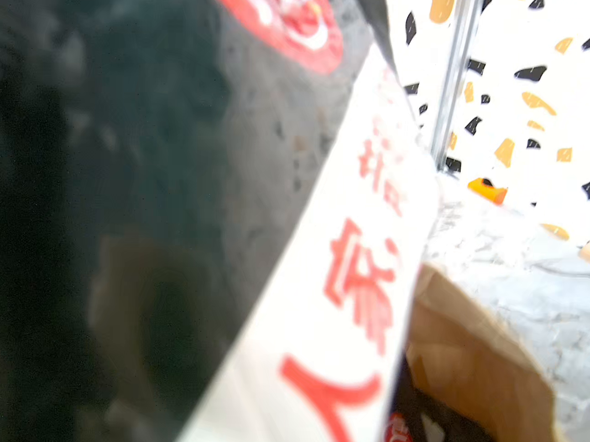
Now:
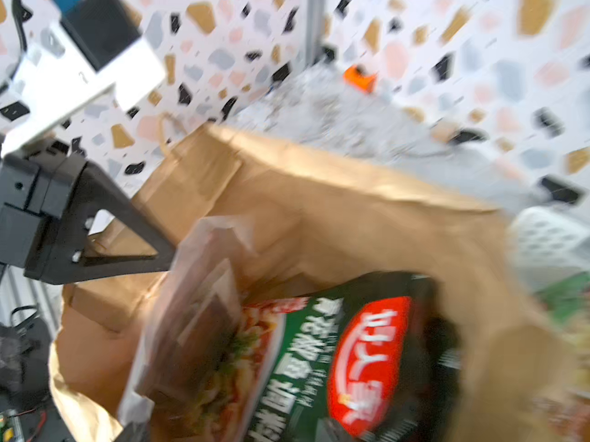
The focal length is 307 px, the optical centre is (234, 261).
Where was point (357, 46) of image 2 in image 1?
[485, 161]
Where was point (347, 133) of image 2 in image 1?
[470, 237]
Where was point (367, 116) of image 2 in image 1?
[494, 225]
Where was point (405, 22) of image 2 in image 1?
[543, 144]
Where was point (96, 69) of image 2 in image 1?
moved
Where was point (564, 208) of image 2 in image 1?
out of view
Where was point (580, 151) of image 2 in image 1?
out of view
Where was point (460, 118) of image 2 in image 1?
out of view
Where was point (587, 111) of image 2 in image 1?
out of view
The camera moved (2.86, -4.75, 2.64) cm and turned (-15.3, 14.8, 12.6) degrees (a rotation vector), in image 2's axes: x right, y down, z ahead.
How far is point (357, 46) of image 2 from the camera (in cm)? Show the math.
Match in image 1: (485, 161)
Lens distortion: small, but non-square pixels can throw off triangulation
Depth ≈ 62.1 cm
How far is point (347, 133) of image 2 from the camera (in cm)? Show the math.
Match in image 1: (470, 237)
Lens distortion: small, but non-square pixels can throw off triangulation
Depth ≈ 58.0 cm
